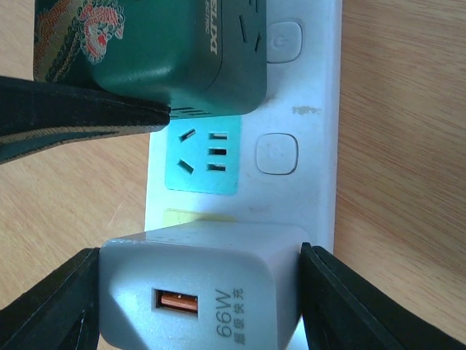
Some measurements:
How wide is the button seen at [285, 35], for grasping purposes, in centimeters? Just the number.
1.2
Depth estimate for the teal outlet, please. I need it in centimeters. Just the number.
13.2
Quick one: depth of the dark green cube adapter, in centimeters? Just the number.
7.2
